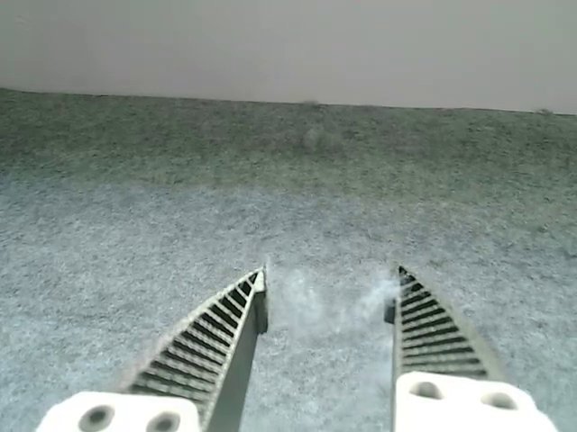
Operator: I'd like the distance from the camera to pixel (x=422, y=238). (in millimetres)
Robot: 292
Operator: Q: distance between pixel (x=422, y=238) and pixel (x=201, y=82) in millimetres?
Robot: 301
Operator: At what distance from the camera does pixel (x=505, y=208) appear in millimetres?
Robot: 316
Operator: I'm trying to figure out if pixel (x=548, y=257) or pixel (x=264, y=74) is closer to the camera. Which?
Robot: pixel (x=548, y=257)
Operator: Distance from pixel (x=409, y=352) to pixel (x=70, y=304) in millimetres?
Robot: 228
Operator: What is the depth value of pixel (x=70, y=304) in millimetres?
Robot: 251
